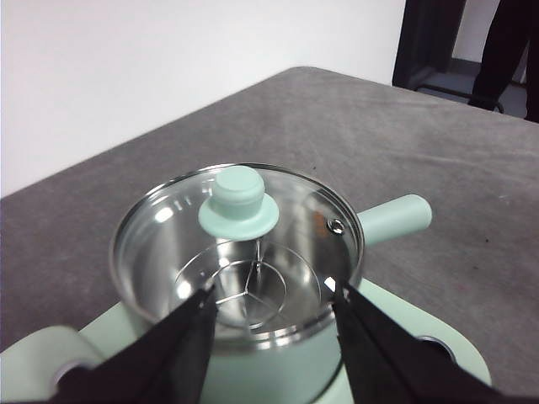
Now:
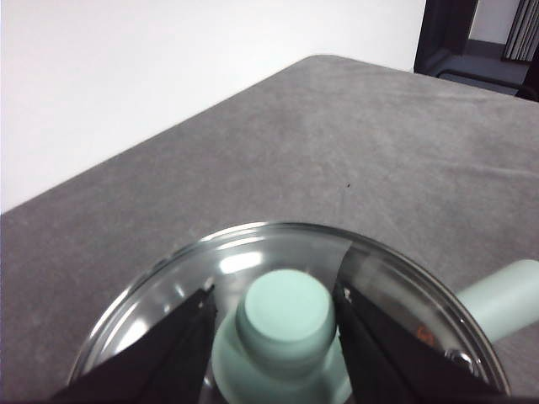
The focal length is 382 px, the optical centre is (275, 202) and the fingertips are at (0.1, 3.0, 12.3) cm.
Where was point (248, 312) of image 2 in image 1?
[217, 181]
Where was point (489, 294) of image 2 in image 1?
[384, 211]
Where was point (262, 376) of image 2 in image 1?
[228, 220]
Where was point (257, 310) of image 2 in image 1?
[222, 180]
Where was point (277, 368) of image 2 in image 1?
[233, 206]
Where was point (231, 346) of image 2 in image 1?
[210, 209]
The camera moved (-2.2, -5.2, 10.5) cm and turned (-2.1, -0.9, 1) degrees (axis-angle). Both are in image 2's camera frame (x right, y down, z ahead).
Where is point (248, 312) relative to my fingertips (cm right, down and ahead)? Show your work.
Same point in image 1: (217, 181)
Lens distortion: small
Corrected for the turn = (217, 181) rotated by (2.1, 0.9, -1) degrees = (223, 168)
Disparity in y = 168 - 312 = -144 px
Pixels from centre = 168 - 202 = -34 px
Depth = (focal length * move down - pixels from centre * move ahead) / disparity = (382 * (-5.2) - (-34) * 10.5) / (-144) = (-1986.4 - (-357)) / (-144) = -1629.4 / (-144) = 11.3 cm
Right of the camera = (x - centre x) * depth / focal length = (248 - 275) * 11.3 / 382 = -0.8 cm
Down from the camera = (y - centre y) * depth / focal length = (312 - 202) * 11.3 / 382 = 3.3 cm
Offset = (right, down, depth) - fingertips = (-0.8, 3.3, 11.3) - (0.1, 3.0, 12.3) = (-0.9, 0.3, -1.0) cm
Is that point where the fingertips would close? yes
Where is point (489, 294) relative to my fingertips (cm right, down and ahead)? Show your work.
Same point in image 1: (384, 211)
Lens distortion: small
Corrected for the turn = (384, 211) rotated by (2.1, 0.9, -1) degrees = (391, 195)
Disparity in y = 195 - 294 = -99 px
Pixels from centre = 195 - 202 = -7 px
Depth = (focal length * move down - pixels from centre * move ahead) / disparity = (382 * (-5.2) - (-7) * 10.5) / (-99) = (-1986.4 - (-73.5)) / (-99) = -1912.9 / (-99) = 19.3 cm
Right of the camera = (x - centre x) * depth / focal length = (489 - 275) * 19.3 / 382 = 10.8 cm
Down from the camera = (y - centre y) * depth / focal length = (294 - 202) * 19.3 / 382 = 4.6 cm
Offset = (right, down, depth) - fingertips = (10.8, 4.6, 19.3) - (0.1, 3.0, 12.3) = (10.7, 1.6, 7.0) cm
Is that point where the fingertips would close? no
